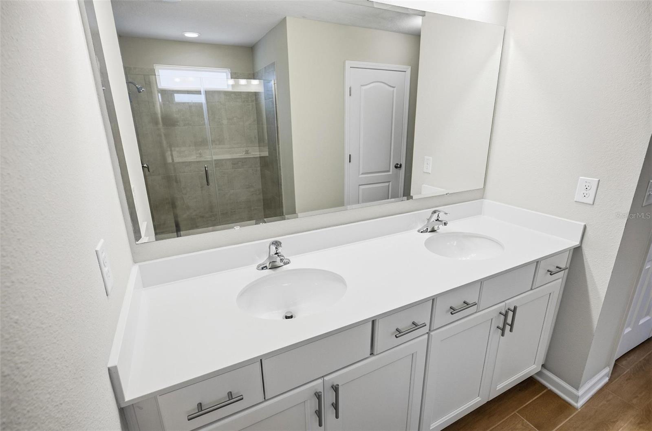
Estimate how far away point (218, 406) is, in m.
0.818
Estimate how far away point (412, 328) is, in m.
1.094
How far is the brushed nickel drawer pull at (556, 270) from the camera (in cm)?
147.5
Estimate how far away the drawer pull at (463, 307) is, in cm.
120.9
